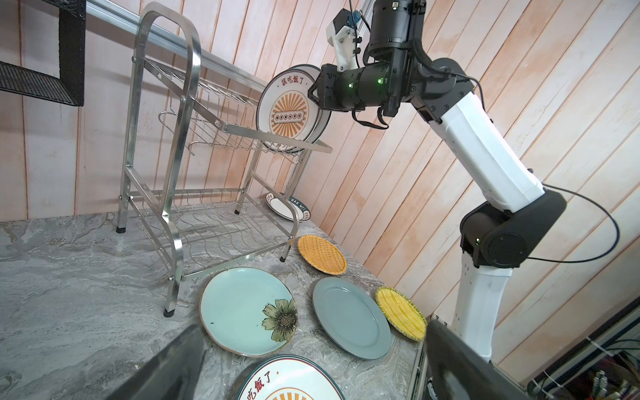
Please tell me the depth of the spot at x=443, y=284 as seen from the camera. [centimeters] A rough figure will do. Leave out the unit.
76
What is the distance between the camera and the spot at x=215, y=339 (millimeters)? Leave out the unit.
366
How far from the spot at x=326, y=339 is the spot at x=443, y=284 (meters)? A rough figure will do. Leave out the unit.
0.50
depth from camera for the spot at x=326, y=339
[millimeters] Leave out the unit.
484
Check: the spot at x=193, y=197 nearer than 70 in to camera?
Yep.
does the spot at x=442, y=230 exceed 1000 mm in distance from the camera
Nope.
